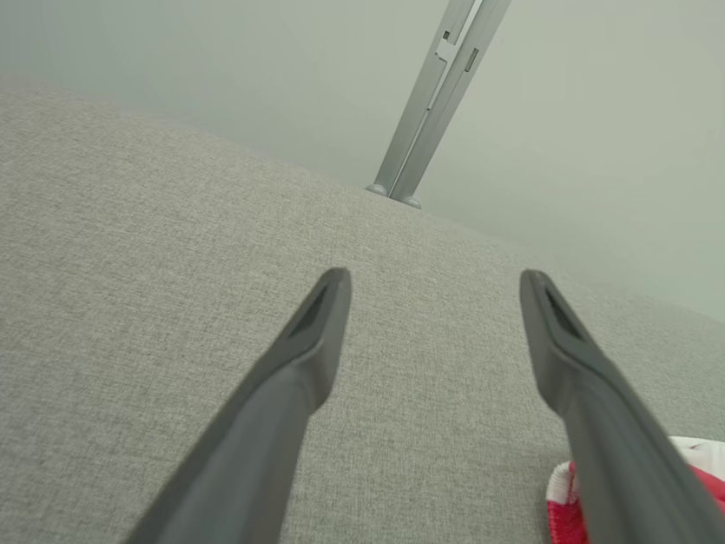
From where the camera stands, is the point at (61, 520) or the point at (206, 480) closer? The point at (206, 480)
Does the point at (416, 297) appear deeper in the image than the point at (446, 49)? No
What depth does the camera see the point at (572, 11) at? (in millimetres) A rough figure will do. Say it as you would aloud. Five hundred fifty-one millimetres
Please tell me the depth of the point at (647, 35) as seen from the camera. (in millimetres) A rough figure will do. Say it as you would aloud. Five hundred fifty-nine millimetres
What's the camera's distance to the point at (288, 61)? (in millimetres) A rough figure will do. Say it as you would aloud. Six hundred twenty-seven millimetres
